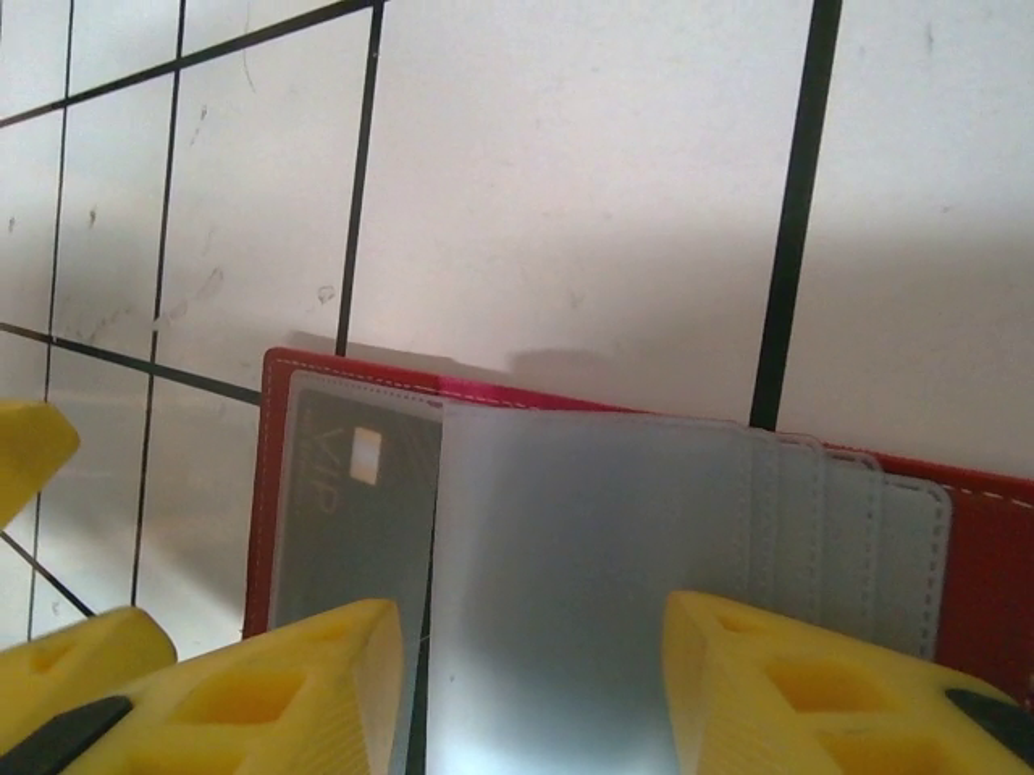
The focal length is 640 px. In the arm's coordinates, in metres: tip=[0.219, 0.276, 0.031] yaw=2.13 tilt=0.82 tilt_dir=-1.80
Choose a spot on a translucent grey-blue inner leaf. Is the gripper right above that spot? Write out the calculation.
Translucent grey-blue inner leaf: at (550, 565)
Going straight down, the gripper lands at: (575, 612)
Error right in the picture ≈ -0.004 m
Error up in the picture ≈ 0.007 m
Picture right, in the arm's axes = (cos(yaw), sin(yaw)) = (cos(2.13), sin(2.13)) = (-0.531, 0.848)
Picture up, in the arm's axes = (-sin(yaw), cos(yaw)) = (-0.848, -0.531)
Move = error right × picture right + error up × picture up = -0.004 × (-0.531, 0.848) + 0.007 × (-0.848, -0.531) = (-0.004, -0.007) m
New position = tip + move = (0.219, 0.276) + (-0.004, -0.007) = (0.215, 0.269) m
Length of the move = √((-0.004)² + (-0.007)²) = 0.008 m
Lined up (within 0.02 m)? 0.008 < 0.02, so yes
